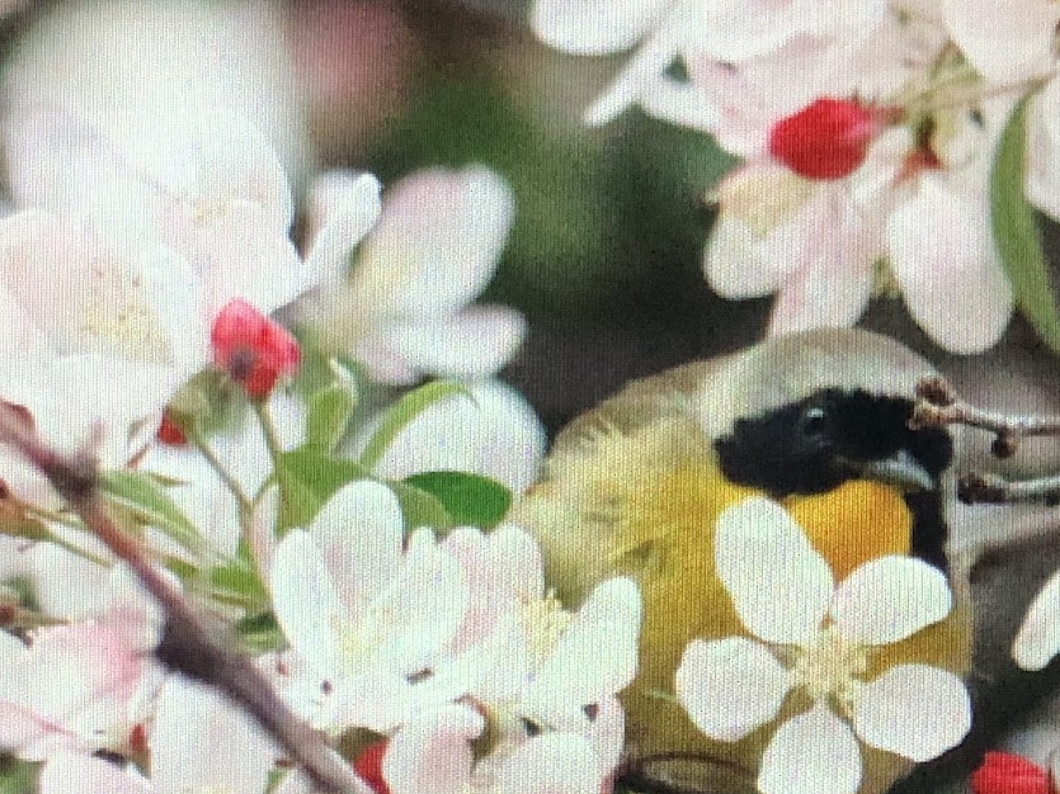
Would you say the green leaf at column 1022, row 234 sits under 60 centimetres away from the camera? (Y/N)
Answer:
Y
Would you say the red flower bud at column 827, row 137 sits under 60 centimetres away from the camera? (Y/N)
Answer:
Y
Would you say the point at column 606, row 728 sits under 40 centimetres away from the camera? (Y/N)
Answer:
Y
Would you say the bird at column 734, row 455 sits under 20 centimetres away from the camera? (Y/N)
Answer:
N
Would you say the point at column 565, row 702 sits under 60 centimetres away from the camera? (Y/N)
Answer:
Y
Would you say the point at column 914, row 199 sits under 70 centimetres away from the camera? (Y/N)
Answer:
Y
